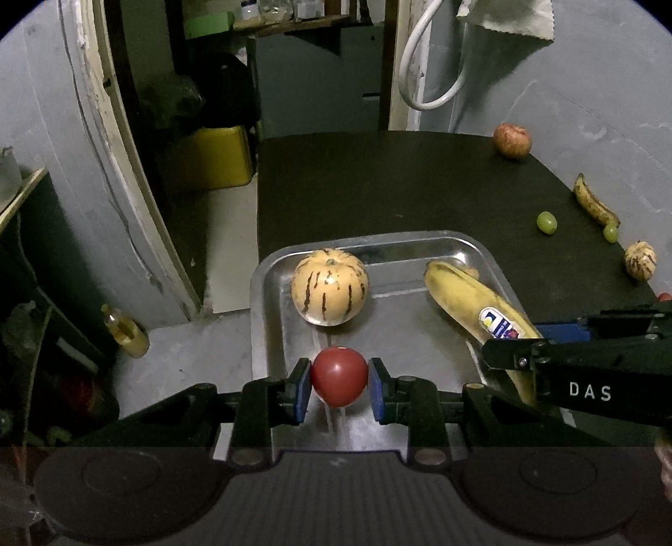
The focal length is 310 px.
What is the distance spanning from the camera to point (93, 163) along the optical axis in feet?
1.798

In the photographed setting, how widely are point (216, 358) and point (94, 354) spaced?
1.699 ft

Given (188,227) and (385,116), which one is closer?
(385,116)

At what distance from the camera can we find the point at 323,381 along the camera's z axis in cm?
14.9

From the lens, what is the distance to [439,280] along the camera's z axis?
212mm

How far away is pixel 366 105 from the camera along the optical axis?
100.1 cm

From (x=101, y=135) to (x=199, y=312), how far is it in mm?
755

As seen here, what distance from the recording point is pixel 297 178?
357 millimetres

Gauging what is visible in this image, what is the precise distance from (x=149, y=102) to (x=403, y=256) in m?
1.545

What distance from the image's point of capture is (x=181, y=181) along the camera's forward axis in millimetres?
1508

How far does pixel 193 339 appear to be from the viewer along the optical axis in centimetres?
106.1

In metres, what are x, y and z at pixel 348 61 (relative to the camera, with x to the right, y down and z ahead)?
(0.030, -0.783, 0.860)

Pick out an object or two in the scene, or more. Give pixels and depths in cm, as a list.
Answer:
- small round red fruit (339, 376): 14.8 cm
- shallow rectangular metal tray (489, 258): 25.7 cm
- smaller spotted banana (594, 202): 33.2 cm

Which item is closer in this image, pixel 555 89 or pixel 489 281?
pixel 489 281

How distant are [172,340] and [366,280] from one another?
1.083 meters

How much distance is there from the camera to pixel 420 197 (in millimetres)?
340

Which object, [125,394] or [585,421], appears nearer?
[585,421]

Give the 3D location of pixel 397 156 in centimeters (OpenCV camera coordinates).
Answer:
(8.0, -18.5, 40.0)
